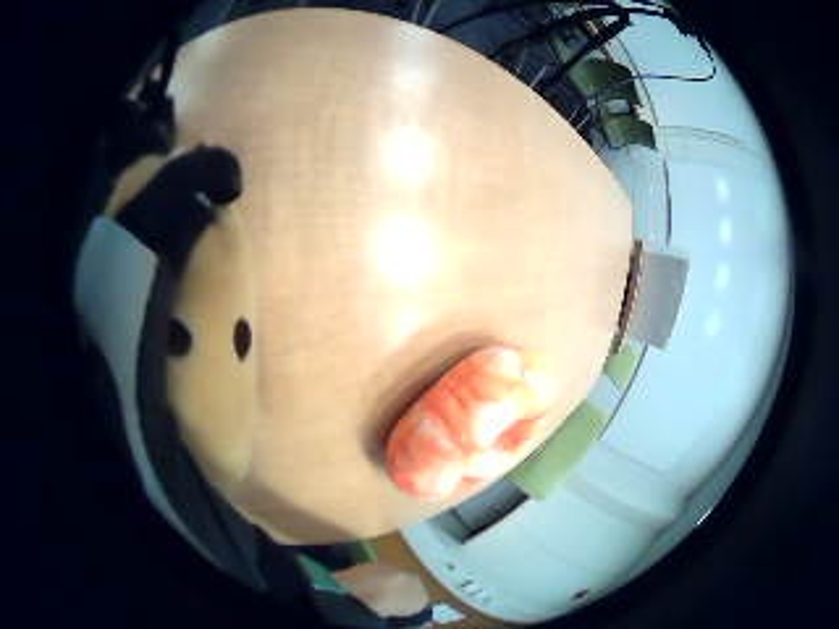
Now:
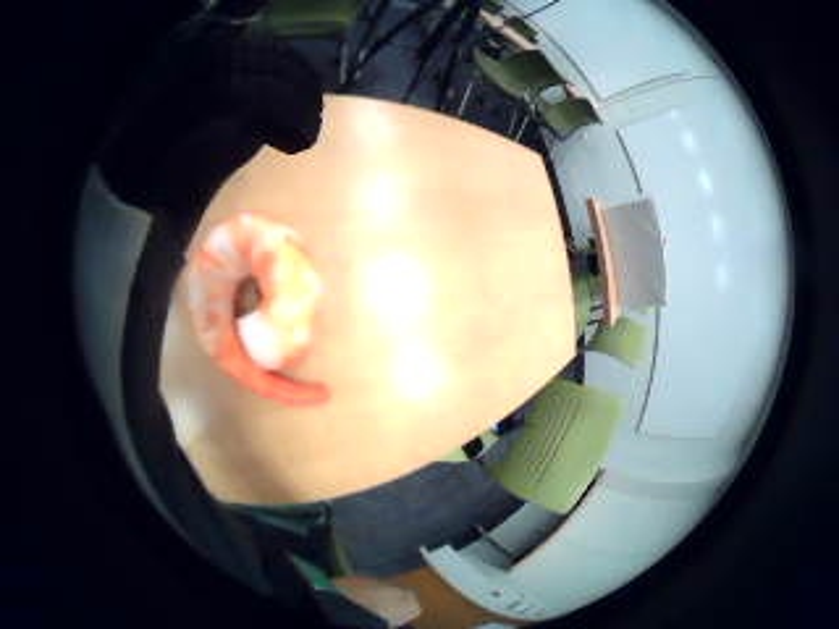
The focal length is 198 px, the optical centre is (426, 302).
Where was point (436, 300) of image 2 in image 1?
[576, 369]
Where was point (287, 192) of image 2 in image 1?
[543, 287]
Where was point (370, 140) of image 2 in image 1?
[593, 214]
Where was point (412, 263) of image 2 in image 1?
[579, 346]
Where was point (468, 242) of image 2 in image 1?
[602, 317]
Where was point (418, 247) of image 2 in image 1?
[585, 332]
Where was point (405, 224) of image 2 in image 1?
[587, 313]
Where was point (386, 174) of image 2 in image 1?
[593, 261]
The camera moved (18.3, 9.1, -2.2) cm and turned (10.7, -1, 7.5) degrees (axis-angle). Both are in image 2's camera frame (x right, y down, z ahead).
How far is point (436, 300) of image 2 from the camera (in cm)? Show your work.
Same point in image 1: (576, 369)
Lens distortion: too large to triangulate
Estimated depth ≈ 19.3 cm
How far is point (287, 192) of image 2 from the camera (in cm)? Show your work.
Same point in image 1: (543, 287)
Lens distortion: too large to triangulate
Estimated depth ≈ 12.5 cm
